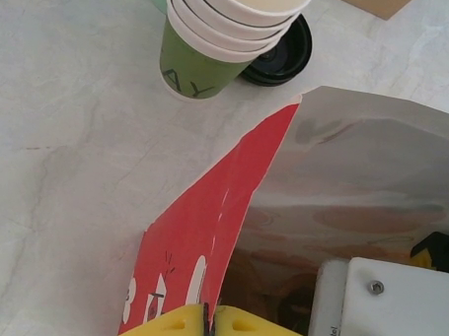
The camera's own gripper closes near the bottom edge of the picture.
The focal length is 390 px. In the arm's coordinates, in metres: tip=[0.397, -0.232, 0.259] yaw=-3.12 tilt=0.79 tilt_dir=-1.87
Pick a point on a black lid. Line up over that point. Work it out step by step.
Black lid: pixel (275, 67)
Going straight down, the gripper lands at: (122, 305)
Offset right in the picture ≈ 0.138 m
Offset up in the picture ≈ 0.225 m
Picture right, in the arm's axes = (cos(yaw), sin(yaw)) = (cos(-3.12), sin(-3.12)) = (-1.000, -0.022)
Picture up, in the arm's axes = (-sin(yaw), cos(yaw)) = (0.022, -1.000)
Move = offset right × picture right + offset up × picture up = 0.138 × (-1.000, -0.022) + 0.225 × (0.022, -1.000) = (-0.133, -0.228) m
New position = tip + move = (0.397, -0.232) + (-0.133, -0.228) = (0.264, -0.460) m
Length of the move = √((-0.133)² + (-0.228)²) = 0.264 m
Already lined up (within 0.02 m)? 0.264 ≥ 0.02, so no
